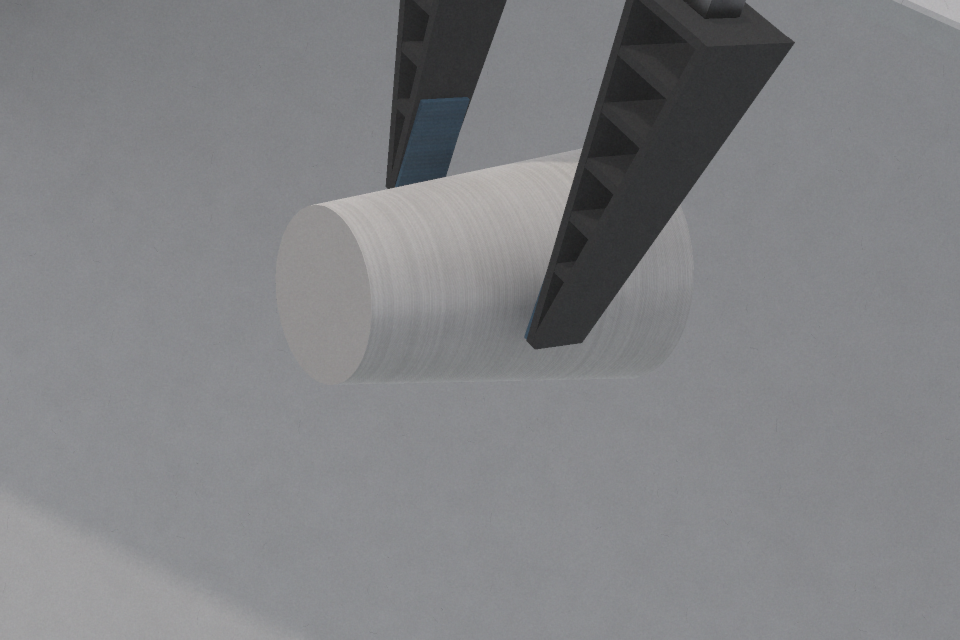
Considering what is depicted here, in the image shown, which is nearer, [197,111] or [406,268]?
[406,268]

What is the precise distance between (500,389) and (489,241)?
1.211 meters

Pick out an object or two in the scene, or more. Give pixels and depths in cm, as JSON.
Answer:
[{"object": "cup", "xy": [464, 284], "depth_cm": 61.4}]

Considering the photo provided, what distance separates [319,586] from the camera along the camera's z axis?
1.784m

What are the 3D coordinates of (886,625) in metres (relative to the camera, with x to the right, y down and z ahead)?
(0.317, 0.238, 1.775)

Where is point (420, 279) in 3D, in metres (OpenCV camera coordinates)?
(-0.016, -0.011, 0.608)

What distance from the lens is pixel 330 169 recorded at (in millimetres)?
1883

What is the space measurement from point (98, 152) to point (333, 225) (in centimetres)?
130.9

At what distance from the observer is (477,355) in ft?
2.056

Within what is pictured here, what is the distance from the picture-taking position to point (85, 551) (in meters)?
1.792

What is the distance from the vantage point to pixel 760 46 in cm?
54.9

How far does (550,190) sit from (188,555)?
1199 mm

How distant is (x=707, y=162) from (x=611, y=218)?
2.8cm

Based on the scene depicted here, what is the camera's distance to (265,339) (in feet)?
6.040

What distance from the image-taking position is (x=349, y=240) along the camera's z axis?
23.87 inches

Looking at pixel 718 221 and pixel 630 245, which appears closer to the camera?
pixel 630 245

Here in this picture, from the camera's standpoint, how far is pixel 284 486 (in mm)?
1806

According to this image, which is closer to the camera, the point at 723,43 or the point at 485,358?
the point at 723,43
